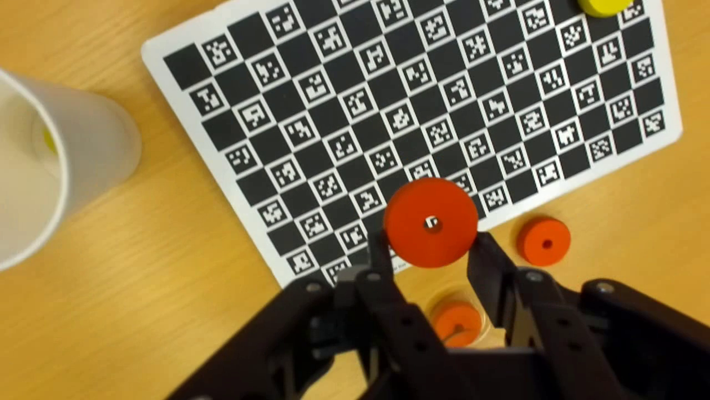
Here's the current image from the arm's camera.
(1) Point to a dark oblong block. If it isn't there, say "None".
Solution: None
(2) Looking at the picture, what's the actual width of the round orange block located at x=430, y=211? If it isn't there, say "None".
Solution: Best guess: 3.6 cm.
